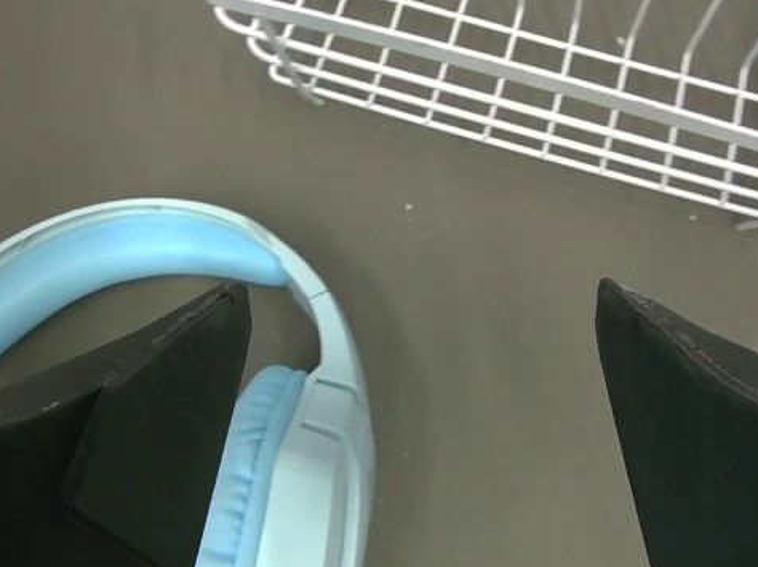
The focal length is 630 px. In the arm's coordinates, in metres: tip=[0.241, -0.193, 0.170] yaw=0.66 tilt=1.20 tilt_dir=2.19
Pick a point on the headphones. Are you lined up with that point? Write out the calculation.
Headphones: at (285, 534)
Going straight down, the gripper lands at: (393, 361)
Error right in the picture ≈ -0.036 m
Error up in the picture ≈ -0.062 m
Picture right, in the arm's axes = (cos(yaw), sin(yaw)) = (cos(0.66), sin(0.66)) = (0.790, 0.613)
Picture up, in the arm's axes = (-sin(yaw), cos(yaw)) = (-0.613, 0.790)
Move = error right * picture right + error up * picture up = -0.036 * (0.790, 0.613) + (-0.062) * (-0.613, 0.790) = (0.010, -0.071) m
New position = tip + move = (0.241, -0.193) + (0.010, -0.071) = (0.251, -0.264) m
Length of the move = sqrt(0.010^2 + (-0.071)^2) = 0.072 m
Lined up (within 0.02 m)? 0.072 >= 0.02, so no
